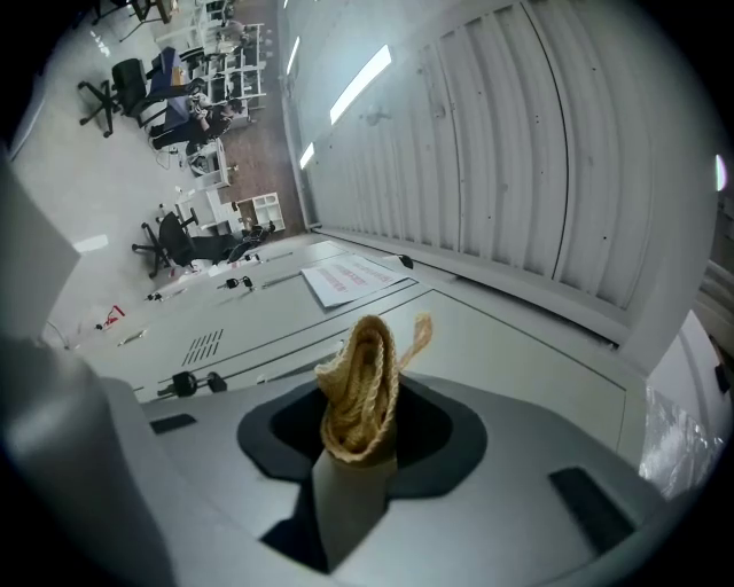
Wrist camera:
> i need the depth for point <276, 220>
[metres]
4.415 m
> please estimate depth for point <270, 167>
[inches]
149.1 in
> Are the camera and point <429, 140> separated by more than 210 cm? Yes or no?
no
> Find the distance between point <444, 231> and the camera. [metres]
1.387 m
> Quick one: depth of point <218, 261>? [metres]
1.794 m
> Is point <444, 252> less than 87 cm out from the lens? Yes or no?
no
